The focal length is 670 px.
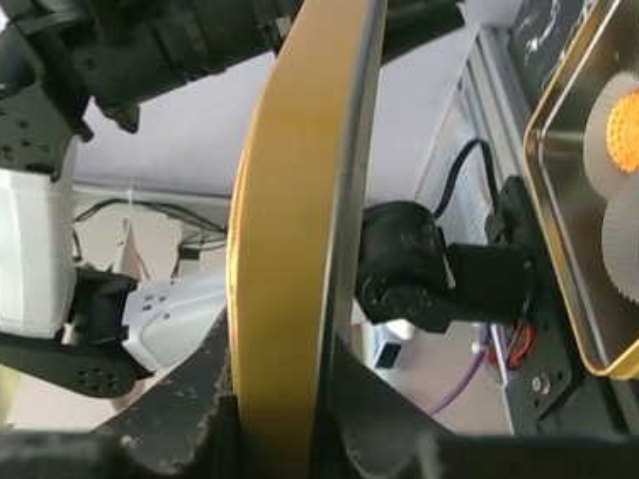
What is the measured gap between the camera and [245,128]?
81.2cm

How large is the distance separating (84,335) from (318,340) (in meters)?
0.496

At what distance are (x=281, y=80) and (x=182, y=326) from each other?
452mm

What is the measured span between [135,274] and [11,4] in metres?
0.537

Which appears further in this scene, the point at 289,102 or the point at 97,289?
the point at 97,289

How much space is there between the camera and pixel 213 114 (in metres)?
0.794

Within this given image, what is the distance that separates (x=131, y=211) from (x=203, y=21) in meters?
0.569

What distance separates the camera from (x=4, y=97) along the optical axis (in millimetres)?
350

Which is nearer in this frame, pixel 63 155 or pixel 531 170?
pixel 63 155

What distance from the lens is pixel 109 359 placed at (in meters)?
0.525

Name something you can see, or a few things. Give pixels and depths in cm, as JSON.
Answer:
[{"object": "tin", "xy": [554, 150], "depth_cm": 44.5}, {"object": "lid", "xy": [313, 150], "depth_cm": 7.6}]

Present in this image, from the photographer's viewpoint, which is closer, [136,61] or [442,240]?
[136,61]

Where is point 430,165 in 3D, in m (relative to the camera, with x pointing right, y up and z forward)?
(0.139, 0.093, 0.847)

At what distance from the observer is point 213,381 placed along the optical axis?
9.5 centimetres

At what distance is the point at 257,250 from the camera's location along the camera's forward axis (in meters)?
0.075

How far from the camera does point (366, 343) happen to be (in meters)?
0.891

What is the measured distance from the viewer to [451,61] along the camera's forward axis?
0.749 metres

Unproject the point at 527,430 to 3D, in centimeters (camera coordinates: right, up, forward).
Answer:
(15.7, -14.4, 51.3)
